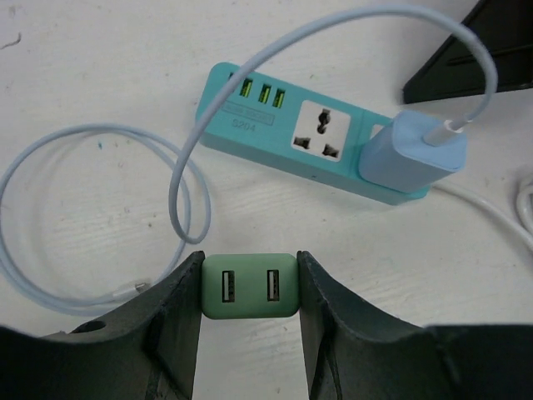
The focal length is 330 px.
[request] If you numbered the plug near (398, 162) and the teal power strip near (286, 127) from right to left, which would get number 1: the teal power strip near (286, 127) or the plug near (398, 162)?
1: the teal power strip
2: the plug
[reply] 2
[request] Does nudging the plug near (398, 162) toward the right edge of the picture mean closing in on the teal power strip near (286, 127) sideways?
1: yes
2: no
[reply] 2
